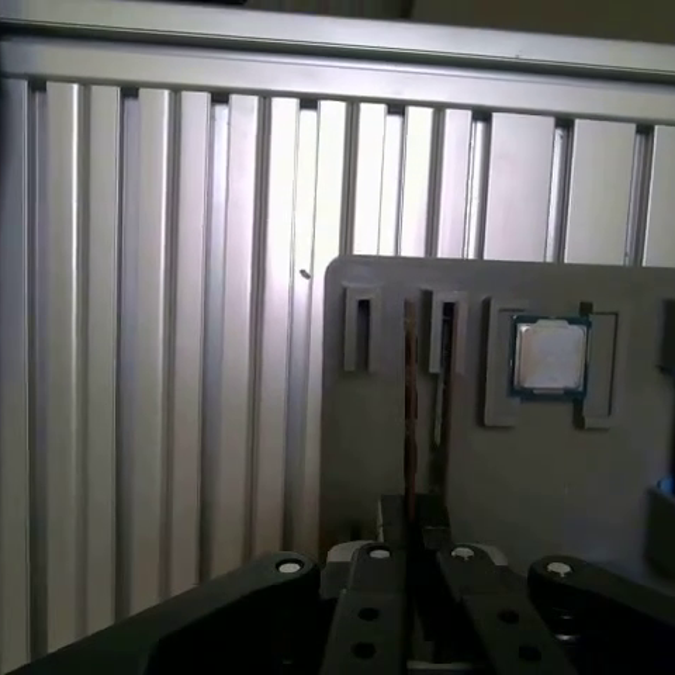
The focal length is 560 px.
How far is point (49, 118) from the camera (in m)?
0.243
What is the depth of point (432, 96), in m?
0.252
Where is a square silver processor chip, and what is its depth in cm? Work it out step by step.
Location: (550, 345)
Edge pixels: (547, 393), (552, 319)
Size in the image = √((552 - 547)² + (393 - 319)²) = 74 px
True size ≈ 3.3 cm
Depth = focal length · true size / size in the image = 560 · 3.3 / 74 = 25.0 cm
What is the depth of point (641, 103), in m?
0.257
